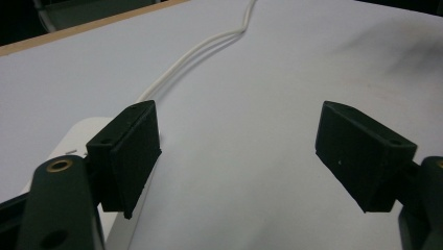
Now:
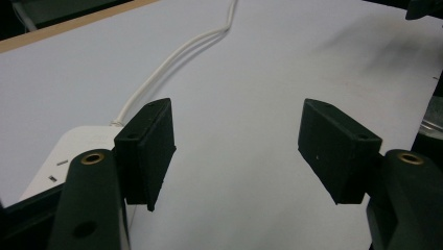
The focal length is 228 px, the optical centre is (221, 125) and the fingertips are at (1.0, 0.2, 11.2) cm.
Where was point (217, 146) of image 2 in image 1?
[226, 147]
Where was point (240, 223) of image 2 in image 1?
[252, 227]
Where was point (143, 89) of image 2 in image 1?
[154, 87]
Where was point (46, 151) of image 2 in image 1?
[56, 143]
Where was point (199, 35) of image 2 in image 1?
[214, 36]
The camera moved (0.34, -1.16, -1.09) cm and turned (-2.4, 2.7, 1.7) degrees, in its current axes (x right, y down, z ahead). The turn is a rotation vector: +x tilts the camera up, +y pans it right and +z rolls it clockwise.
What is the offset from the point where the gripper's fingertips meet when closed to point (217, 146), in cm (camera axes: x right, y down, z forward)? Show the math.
Same point in image 1: (226, 147)
Lens distortion: small
Corrected for the turn = (226, 147) rotated by (2.4, -2.7, -1.7) degrees = (216, 137)
Parallax in y = 137 − 146 = -9 px, too small to triangulate
Depth by eye ≈ 22.2 cm
Right of the camera = (x − centre x) × depth ÷ focal length = (217 − 221) × 22.2 ÷ 228 = -0.4 cm
Down from the camera = (y − centre y) × depth ÷ focal length = (146 − 125) × 22.2 ÷ 228 = 2.0 cm
Offset = (right, down, depth) − fingertips = (-0.4, 2.0, 22.2) − (1.0, 0.2, 11.2) = (-1.4, 1.8, 11.0) cm
Is that point where the fingertips would close? no
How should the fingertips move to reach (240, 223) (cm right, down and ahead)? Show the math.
Same point in image 1: (252, 227)
Lens distortion: small
Corrected for the turn = (252, 227) rotated by (2.4, -2.7, -1.7) degrees = (243, 214)
Parallax in y = 214 − 223 = -9 px, too small to triangulate
Depth by eye ≈ 17.1 cm
Right of the camera = (x − centre x) × depth ÷ focal length = (240 − 221) × 17.1 ÷ 228 = 1.4 cm
Down from the camera = (y − centre y) × depth ÷ focal length = (223 − 125) × 17.1 ÷ 228 = 7.4 cm
Offset = (right, down, depth) − fingertips = (1.4, 7.4, 17.1) − (1.0, 0.2, 11.2) = (0.4, 7.2, 5.9) cm
Is that point where the fingertips would close? no
